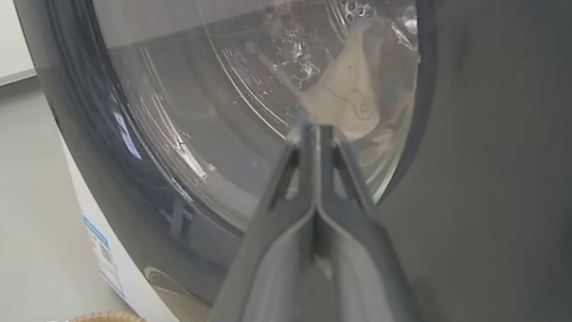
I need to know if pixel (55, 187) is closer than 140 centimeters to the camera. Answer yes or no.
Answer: yes
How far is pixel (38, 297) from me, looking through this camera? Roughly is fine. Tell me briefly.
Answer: The distance from the camera to pixel (38, 297) is 61 centimeters.
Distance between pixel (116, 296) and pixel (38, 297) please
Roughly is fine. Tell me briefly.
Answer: The distance of pixel (116, 296) from pixel (38, 297) is about 10 centimeters.
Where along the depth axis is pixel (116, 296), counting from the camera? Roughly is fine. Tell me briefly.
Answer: Looking through the camera, pixel (116, 296) is about 62 centimeters away.
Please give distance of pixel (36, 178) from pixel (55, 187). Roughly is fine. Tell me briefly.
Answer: The distance of pixel (36, 178) from pixel (55, 187) is about 5 centimeters.
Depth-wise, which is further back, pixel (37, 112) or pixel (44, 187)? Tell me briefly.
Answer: Of pixel (37, 112) and pixel (44, 187), the camera is farther from pixel (37, 112).
